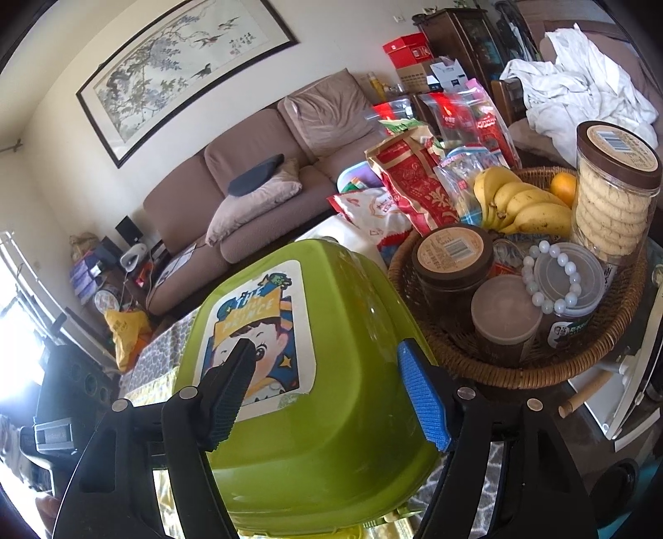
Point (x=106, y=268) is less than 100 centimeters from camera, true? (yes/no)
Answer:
no
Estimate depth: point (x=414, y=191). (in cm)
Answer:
34 centimeters
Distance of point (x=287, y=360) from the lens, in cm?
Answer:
14 centimeters
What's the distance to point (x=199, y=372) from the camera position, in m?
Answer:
0.17 meters
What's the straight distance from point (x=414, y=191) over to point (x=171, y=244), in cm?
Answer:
178 centimeters
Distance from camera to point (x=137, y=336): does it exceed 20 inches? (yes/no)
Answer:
yes
